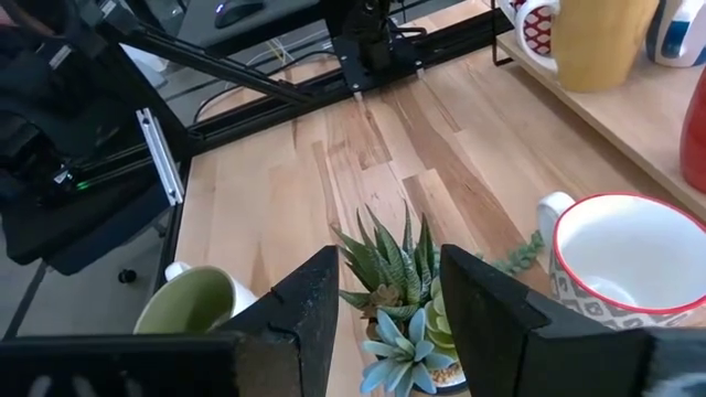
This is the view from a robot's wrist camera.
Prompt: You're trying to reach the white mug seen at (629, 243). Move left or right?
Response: right

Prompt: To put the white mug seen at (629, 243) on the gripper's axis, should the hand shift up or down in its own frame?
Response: down

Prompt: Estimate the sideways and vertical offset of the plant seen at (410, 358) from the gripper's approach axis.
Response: right by 23 mm, then down by 121 mm

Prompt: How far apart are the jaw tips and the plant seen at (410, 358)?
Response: 148 mm

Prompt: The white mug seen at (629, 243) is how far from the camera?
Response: 250 mm

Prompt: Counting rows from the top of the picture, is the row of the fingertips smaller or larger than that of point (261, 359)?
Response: smaller

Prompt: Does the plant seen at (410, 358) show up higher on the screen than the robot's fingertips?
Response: no

